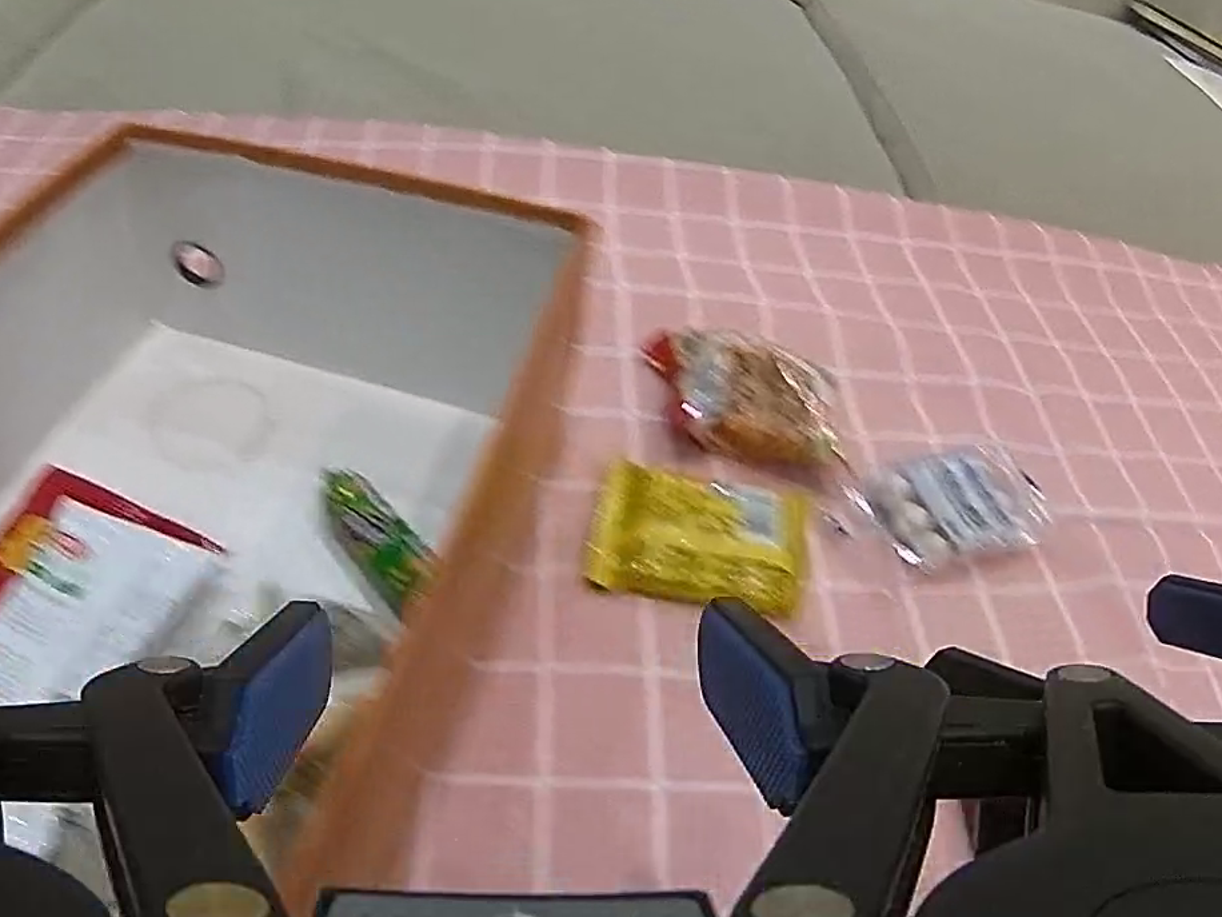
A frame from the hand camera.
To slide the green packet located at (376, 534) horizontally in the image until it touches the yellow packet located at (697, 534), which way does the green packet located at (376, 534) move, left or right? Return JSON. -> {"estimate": "right"}
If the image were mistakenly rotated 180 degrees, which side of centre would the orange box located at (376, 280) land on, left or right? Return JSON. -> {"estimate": "right"}
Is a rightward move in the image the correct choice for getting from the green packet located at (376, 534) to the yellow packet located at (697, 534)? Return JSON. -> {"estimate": "yes"}
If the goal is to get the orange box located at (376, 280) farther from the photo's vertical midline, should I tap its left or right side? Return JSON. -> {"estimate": "right"}
